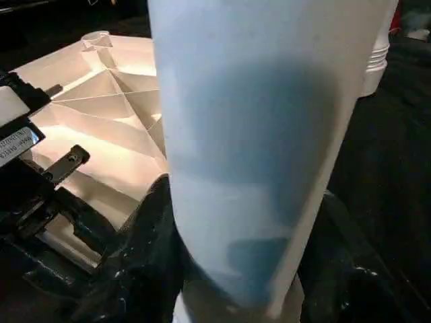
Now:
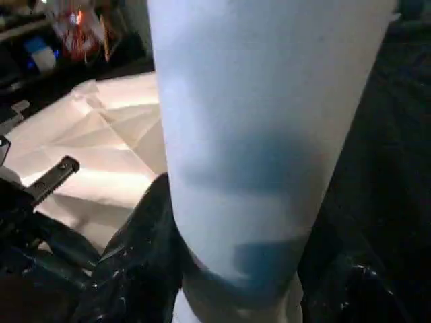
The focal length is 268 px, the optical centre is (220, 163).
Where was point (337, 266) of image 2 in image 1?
on the gripper
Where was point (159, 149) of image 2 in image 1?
hidden
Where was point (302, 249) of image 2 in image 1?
on the gripper
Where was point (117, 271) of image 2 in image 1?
on the gripper
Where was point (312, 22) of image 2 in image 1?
out of view
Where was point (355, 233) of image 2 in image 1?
on the gripper
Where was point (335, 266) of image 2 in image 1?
on the gripper
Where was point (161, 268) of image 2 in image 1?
on the gripper
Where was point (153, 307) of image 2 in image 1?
on the gripper
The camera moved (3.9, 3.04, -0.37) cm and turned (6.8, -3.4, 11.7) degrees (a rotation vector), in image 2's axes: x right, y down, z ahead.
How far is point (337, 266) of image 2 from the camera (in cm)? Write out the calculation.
Same point in image 1: it moves with the camera, so can't triangulate
Estimated depth ~ 6.3 cm
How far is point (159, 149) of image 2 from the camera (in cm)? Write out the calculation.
Same point in image 1: hidden, so can't triangulate
Estimated depth ~ 31.1 cm
